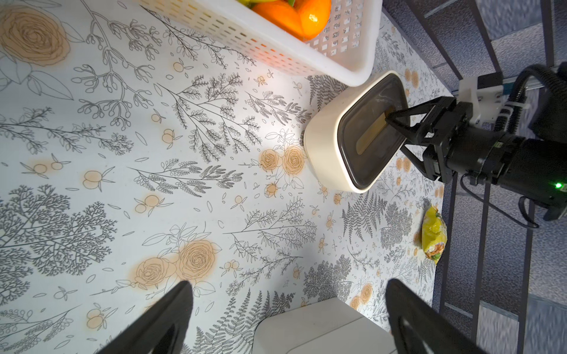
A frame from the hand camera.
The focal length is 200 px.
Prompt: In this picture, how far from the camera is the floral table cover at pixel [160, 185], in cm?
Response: Somewhere near 19.9 cm.

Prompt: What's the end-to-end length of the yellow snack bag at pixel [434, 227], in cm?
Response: Somewhere around 14.5 cm.

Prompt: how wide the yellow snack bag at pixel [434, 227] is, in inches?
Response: My estimate is 2.7 in.

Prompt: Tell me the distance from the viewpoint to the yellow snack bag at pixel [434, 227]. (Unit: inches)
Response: Approximately 21.1 in.

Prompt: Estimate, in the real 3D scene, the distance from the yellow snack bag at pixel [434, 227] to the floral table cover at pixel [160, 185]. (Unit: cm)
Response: Estimated: 63.6 cm.

